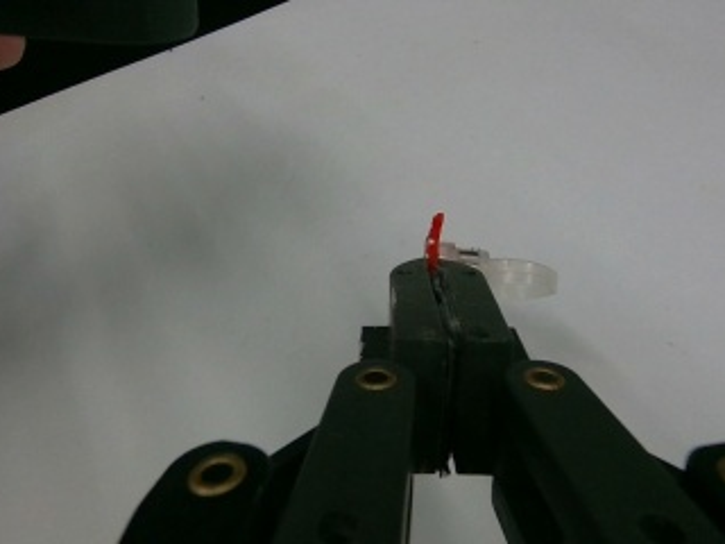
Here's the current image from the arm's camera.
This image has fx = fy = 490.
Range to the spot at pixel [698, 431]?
That's 11.5 cm.

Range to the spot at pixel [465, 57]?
That's 22.3 cm.

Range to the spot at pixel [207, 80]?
That's 24.6 cm.

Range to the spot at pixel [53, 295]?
That's 17.8 cm.

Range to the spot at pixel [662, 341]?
That's 13.0 cm.

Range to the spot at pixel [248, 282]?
That's 16.7 cm.

